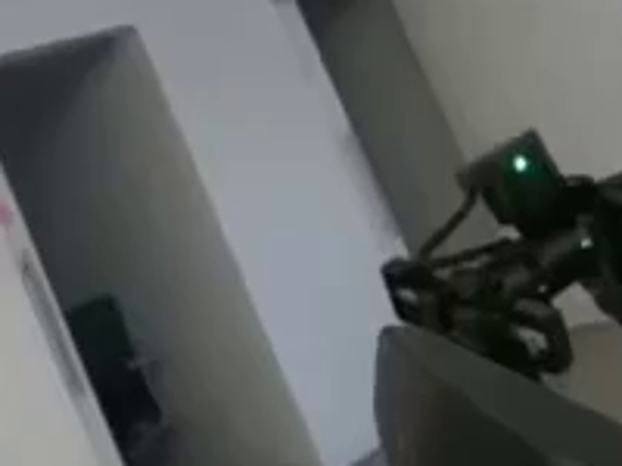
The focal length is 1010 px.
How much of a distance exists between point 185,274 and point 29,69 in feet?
3.216

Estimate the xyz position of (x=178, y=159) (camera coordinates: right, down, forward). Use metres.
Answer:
(-0.504, -0.275, 3.782)

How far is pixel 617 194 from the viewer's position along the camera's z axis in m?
0.984

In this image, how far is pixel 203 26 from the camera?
3.933m

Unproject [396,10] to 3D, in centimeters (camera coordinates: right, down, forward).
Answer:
(34.8, -95.9, 447.4)

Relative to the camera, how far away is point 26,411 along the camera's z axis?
10.607 ft

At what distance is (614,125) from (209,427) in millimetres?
1904

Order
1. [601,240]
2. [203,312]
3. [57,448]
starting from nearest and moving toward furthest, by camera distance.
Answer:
[601,240], [57,448], [203,312]

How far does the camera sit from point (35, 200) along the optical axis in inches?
165.43

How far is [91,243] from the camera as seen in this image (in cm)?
411.7

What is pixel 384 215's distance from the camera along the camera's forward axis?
4259 millimetres

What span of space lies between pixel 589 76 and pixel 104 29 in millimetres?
1828

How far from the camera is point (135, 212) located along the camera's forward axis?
3956mm

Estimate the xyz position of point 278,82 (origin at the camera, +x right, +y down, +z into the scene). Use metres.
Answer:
(-0.143, -0.605, 4.092)

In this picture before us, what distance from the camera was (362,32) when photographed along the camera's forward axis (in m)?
4.390

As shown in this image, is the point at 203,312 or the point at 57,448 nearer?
the point at 57,448

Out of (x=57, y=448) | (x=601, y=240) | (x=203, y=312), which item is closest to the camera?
(x=601, y=240)

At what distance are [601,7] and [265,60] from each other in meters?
1.249

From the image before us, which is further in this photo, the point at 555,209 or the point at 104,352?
the point at 104,352

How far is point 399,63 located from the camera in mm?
4414

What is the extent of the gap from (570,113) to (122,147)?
172.0 centimetres

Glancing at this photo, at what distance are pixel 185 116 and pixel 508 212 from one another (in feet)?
9.491
